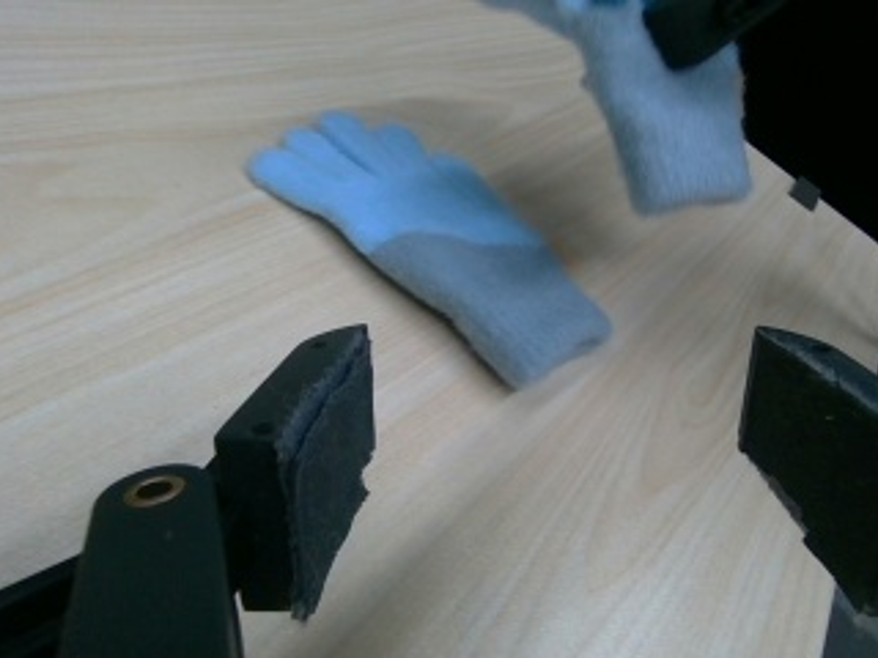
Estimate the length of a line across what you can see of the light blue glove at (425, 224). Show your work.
Actual size ≈ 13.2 cm
Edges: (307, 130), (586, 352)
Apparent size = sqrt((586 - 307)^2 + (352 - 130)^2) = 357 px
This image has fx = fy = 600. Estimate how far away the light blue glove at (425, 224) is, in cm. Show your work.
Distance from the camera = focal length * actual size / apparent size = 600 * 13.2 / 357 = 22.2 cm
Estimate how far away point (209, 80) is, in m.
0.226
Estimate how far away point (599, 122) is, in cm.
35.9
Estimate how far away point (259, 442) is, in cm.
6.6
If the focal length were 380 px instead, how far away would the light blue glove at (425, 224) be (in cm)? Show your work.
Distance from the camera = focal length * actual size / apparent size = 380 * 13.2 / 357 = 14.1 cm
